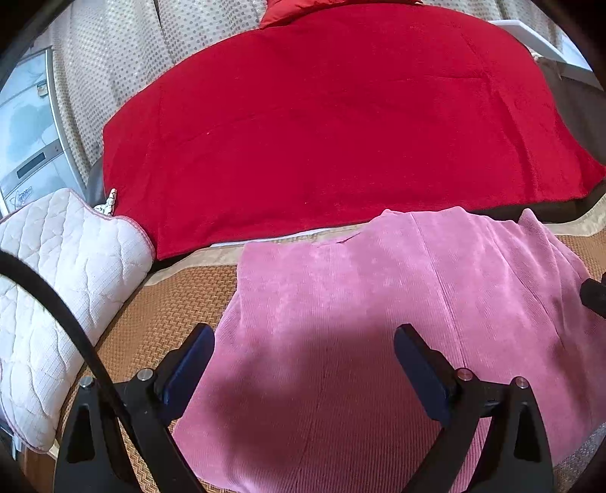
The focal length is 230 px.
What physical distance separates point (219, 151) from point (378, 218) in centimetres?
33.8

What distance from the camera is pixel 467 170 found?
0.957ft

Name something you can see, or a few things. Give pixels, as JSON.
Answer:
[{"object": "quilted white cushion", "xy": [57, 284]}]

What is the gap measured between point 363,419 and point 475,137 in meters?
0.439

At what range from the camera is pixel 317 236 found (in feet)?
1.137

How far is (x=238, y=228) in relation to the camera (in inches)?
16.08

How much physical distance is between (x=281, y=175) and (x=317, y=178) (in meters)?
0.062

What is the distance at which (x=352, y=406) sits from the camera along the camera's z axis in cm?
11.8

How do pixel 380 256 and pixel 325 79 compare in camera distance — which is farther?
pixel 325 79

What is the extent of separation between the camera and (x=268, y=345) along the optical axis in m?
0.179

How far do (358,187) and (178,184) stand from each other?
0.362m

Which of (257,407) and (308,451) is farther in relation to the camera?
(257,407)

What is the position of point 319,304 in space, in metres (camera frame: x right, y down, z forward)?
(0.015, 0.038, 0.200)

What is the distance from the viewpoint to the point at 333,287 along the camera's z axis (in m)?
0.212

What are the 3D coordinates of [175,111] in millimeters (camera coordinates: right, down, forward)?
(-304, -359, 415)

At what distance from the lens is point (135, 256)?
38.2 centimetres

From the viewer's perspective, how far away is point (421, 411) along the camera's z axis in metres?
0.098

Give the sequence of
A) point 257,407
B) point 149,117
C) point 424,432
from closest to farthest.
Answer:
1. point 424,432
2. point 257,407
3. point 149,117
